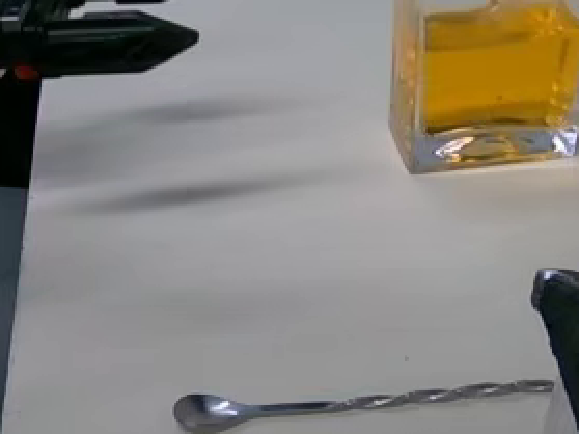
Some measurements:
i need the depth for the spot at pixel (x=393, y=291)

Estimated at 14.6 in.

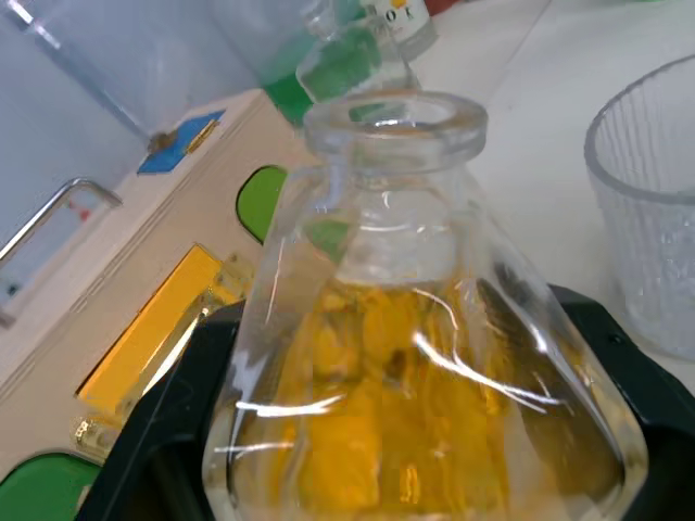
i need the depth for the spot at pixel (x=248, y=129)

Estimated at 10.4 in.

